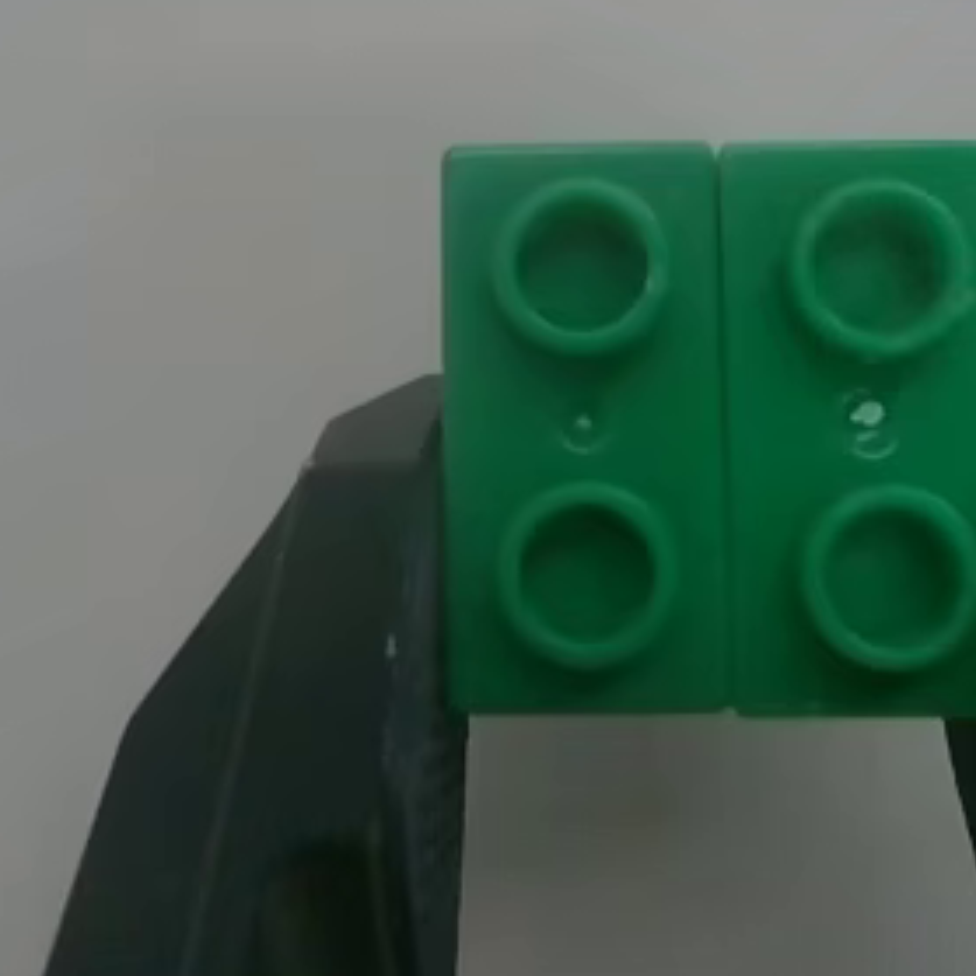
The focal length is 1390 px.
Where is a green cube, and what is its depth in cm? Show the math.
Pixel: (585, 533)
Edges: (577, 149), (588, 712)
Apparent size = sqrt((588 - 577)^2 + (712 - 149)^2) = 563 px
Physical size: about 3.2 cm
Distance = focal length * physical size / apparent size = 1390 * 3.2 / 563 = 7.9 cm
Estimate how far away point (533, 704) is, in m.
0.08
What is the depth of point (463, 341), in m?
0.08
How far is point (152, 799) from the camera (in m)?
0.06
